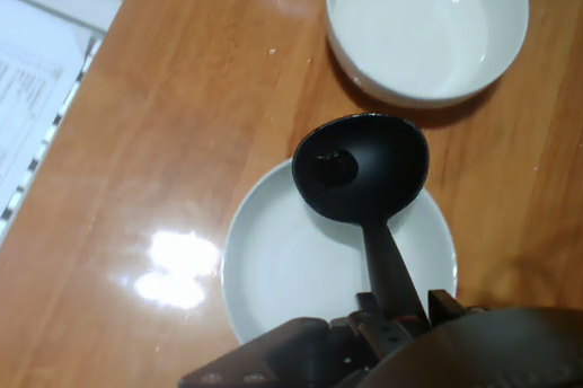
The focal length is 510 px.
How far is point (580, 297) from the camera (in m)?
0.495
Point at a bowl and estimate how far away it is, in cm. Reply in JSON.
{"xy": [425, 37], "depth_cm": 50.7}
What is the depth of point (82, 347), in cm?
42.9
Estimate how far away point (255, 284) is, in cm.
43.1
